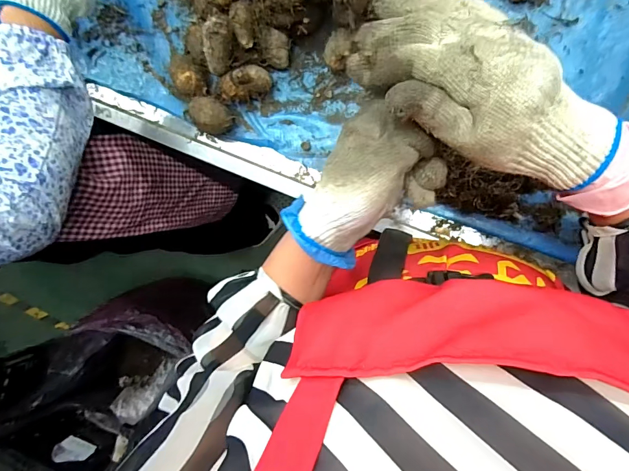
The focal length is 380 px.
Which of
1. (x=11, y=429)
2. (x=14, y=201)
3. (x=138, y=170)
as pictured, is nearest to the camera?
(x=14, y=201)

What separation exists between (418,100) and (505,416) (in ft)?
0.583

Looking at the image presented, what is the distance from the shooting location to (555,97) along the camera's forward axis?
21.3 cm

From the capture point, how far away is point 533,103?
20.9 cm

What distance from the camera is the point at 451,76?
215 millimetres

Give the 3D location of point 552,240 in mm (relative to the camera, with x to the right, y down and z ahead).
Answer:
(286, 6, 432)

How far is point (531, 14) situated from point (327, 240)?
390 millimetres

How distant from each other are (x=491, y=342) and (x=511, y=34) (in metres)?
0.176

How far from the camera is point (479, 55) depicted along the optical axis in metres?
0.207

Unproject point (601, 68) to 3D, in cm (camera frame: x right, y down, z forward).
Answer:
(33.5, -19.5, 41.7)

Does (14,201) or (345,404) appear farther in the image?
(14,201)

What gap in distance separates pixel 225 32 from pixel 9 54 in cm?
21.0

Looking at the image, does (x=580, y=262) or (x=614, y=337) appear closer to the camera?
(x=614, y=337)

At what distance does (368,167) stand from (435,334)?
12.1 cm

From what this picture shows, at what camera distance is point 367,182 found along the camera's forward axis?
264 mm

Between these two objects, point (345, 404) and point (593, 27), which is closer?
point (345, 404)

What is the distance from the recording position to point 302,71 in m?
0.507

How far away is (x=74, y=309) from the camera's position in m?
1.685

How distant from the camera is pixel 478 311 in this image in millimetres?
215

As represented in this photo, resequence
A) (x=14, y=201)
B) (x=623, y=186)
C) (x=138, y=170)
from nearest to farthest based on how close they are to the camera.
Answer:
(x=623, y=186) → (x=14, y=201) → (x=138, y=170)

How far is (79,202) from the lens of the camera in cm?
53.6

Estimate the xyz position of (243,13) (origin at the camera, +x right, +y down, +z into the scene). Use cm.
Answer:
(-8.1, -26.1, 45.5)

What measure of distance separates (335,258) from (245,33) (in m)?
0.315
